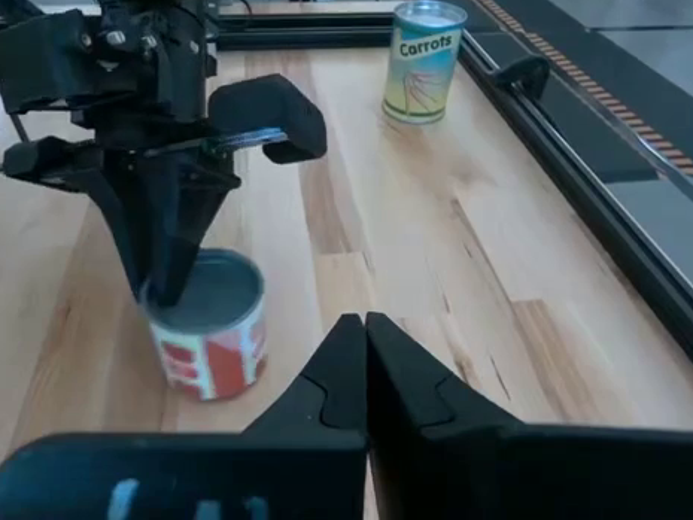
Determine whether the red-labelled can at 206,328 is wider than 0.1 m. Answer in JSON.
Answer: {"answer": false}
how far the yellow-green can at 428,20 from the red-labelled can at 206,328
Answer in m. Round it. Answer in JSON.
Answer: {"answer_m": 0.36}
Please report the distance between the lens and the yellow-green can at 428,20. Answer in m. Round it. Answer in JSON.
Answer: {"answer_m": 0.44}
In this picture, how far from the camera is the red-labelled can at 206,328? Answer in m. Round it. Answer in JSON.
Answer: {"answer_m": 0.24}
